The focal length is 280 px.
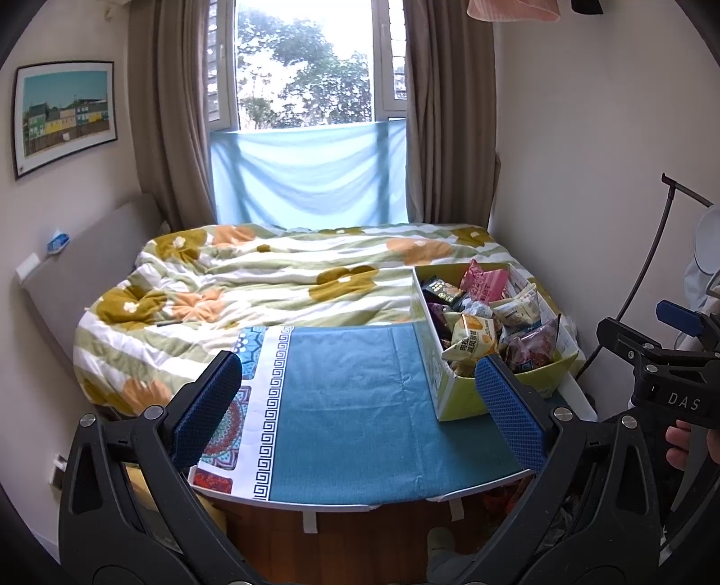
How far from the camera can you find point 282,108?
4.554ft

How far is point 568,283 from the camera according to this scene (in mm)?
964

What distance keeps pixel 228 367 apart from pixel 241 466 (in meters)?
0.39

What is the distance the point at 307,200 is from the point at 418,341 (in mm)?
1412

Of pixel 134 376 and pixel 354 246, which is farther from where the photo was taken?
pixel 354 246

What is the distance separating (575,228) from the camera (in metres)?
0.88

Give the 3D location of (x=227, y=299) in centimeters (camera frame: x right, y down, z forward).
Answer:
(-55.7, 3.6, 107.7)

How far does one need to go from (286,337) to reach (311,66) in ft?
5.24

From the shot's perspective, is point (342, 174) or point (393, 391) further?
point (342, 174)

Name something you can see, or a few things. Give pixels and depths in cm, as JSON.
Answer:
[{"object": "green snack box", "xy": [455, 396], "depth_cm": 36.7}]

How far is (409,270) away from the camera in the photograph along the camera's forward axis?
46.52 inches

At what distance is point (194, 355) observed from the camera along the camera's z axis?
82.7cm

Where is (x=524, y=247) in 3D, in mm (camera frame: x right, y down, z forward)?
(907, -238, 1324)

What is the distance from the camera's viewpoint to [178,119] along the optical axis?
1.09m

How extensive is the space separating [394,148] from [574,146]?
1.11 m

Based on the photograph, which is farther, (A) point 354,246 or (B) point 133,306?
(A) point 354,246

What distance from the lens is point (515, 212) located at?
1365mm

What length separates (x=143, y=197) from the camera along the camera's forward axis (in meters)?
1.28
